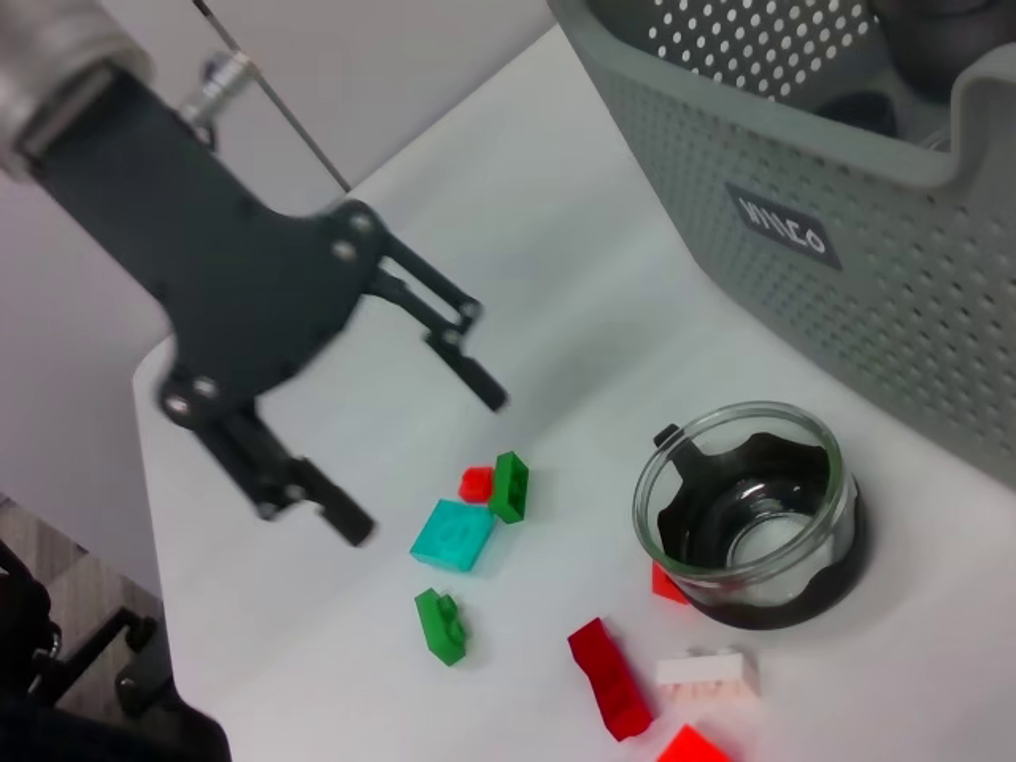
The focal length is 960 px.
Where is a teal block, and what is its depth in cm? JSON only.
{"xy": [456, 531], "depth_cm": 44.3}
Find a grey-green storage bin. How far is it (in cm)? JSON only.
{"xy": [862, 242], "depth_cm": 27.8}
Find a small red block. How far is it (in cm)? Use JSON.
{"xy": [478, 480], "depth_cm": 45.6}
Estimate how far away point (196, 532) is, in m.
0.582
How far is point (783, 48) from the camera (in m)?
0.480
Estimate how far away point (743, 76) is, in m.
0.479
